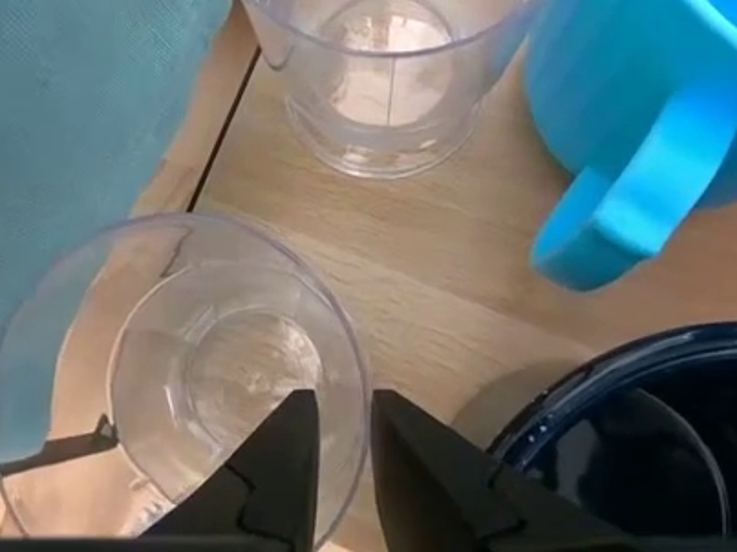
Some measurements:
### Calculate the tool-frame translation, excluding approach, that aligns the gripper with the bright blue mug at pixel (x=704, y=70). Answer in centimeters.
right: 6.1, up: 5.9

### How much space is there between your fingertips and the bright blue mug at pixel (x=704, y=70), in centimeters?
8.6

